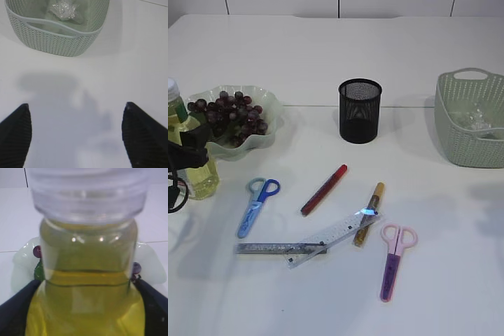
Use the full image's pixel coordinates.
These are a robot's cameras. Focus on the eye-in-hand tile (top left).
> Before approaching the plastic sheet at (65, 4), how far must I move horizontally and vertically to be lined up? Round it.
1 centimeter to the left / 4 centimeters up.
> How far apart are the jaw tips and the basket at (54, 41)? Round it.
18 centimeters.
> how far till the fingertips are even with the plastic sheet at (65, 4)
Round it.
27 centimeters.
